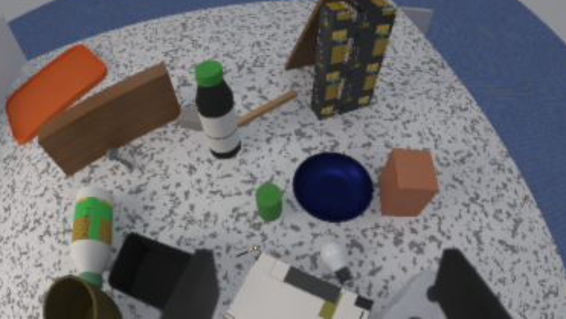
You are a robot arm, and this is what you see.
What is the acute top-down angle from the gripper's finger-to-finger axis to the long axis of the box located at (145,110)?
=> about 33 deg
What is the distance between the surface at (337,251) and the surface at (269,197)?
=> about 92 mm
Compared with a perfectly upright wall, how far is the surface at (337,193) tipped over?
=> about 90 deg
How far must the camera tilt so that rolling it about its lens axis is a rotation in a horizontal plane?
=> about 35 deg
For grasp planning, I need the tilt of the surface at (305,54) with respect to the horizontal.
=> about 61 deg
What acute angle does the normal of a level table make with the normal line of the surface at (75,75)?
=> about 0 deg
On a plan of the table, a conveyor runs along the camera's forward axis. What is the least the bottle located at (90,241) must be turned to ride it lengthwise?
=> about 11 deg
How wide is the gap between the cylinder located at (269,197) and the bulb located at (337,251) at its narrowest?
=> about 63 mm
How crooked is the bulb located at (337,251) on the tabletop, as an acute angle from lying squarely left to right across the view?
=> about 70 deg
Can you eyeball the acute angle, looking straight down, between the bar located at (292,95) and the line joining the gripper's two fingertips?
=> about 40 deg
